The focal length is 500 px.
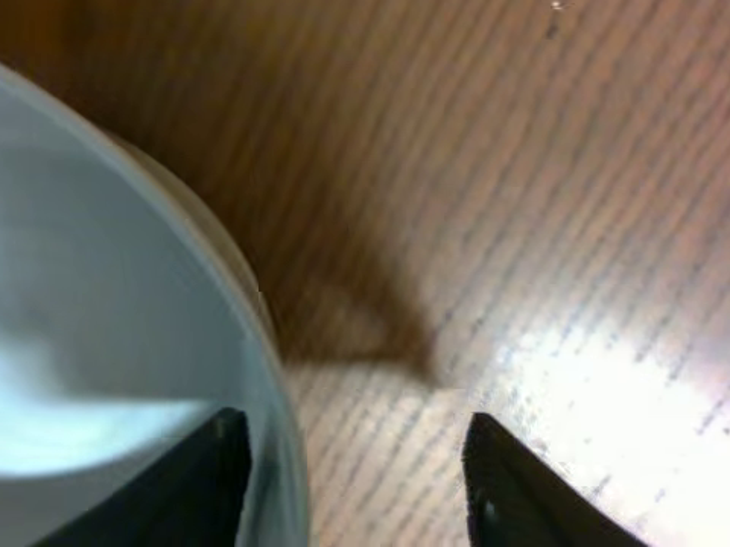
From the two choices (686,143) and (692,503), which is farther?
(692,503)

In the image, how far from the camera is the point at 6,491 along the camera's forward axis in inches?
4.35

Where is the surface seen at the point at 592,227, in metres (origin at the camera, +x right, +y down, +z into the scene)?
(0.046, -0.009, 0.101)

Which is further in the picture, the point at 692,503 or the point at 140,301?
the point at 692,503

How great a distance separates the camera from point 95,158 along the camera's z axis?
90 mm

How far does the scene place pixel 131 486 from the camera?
6.2 centimetres

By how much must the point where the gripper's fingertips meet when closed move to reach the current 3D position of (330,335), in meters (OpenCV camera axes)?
(-0.005, -0.021, 0.011)

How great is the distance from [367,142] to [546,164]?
0.036m

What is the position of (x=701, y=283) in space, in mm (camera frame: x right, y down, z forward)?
(71, 2, 105)

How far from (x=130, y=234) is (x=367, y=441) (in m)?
0.068

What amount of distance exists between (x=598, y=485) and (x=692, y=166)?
0.245 feet

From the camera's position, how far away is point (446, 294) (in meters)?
0.104

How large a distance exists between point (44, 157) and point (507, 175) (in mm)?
89

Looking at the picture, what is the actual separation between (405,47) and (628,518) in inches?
4.72

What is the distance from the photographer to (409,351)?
107 millimetres

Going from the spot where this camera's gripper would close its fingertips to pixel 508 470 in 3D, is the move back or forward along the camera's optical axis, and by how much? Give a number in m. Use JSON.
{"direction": "back", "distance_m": 0.024}

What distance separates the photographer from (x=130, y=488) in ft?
0.203

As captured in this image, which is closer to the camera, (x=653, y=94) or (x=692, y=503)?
(x=653, y=94)

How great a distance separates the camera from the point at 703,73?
0.094 meters

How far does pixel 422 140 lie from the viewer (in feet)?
0.314

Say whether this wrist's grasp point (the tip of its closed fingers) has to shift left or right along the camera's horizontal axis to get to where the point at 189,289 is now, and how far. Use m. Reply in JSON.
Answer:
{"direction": "left", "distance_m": 0.033}

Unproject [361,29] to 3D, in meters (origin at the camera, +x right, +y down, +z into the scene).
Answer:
(-0.001, -0.045, 0.090)

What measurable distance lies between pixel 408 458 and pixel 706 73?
0.327ft

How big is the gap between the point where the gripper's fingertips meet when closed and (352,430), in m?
0.017

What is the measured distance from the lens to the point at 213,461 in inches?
2.92
